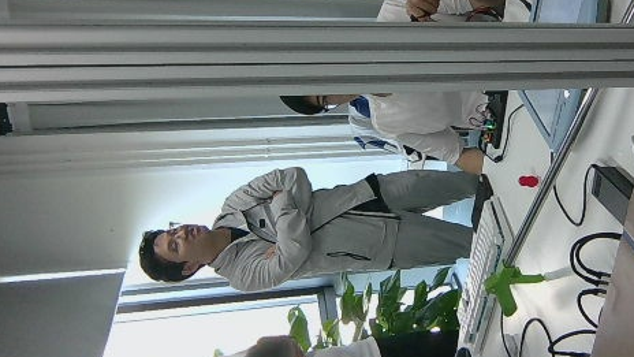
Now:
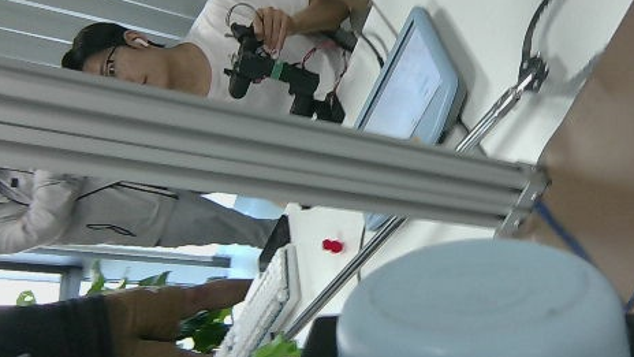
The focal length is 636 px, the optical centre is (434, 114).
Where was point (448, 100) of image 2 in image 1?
[593, 10]
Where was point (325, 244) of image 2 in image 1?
[522, 180]
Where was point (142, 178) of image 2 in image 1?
[357, 87]
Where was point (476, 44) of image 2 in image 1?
out of view
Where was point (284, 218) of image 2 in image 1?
[484, 176]
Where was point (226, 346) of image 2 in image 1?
[464, 302]
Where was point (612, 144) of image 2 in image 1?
out of view
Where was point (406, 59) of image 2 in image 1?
out of view
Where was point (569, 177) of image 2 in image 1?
out of view
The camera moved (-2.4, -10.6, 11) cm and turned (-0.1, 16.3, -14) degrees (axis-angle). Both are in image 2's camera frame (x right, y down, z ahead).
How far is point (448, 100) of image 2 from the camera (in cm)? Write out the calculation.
Match in image 1: (593, 10)
Lens distortion: small
Without the rotation = (593, 10) rotated by (0.1, -16.3, 14) degrees = (430, 31)
Disparity in y = 31 - 100 = -69 px
Pixels from centre = 31 - 114 = -83 px
Depth = (focal length * move down - pixels from centre * move ahead) / disparity = (636 * (-10.6) - (-83) * 11) / (-69) = (-6741.6 - (-913)) / (-69) = -5828.6 / (-69) = 84.5 cm
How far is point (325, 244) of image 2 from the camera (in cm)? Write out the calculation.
Match in image 1: (522, 180)
Lens distortion: small
Without the rotation = (522, 180) rotated by (0.1, -16.3, 14) degrees = (323, 176)
Disparity in y = 176 - 244 = -68 px
Pixels from centre = 176 - 114 = 62 px
Depth = (focal length * move down - pixels from centre * move ahead) / disparity = (636 * (-10.6) - 62 * 11) / (-68) = (-6741.6 - 682) / (-68) = -7423.6 / (-68) = 109.2 cm
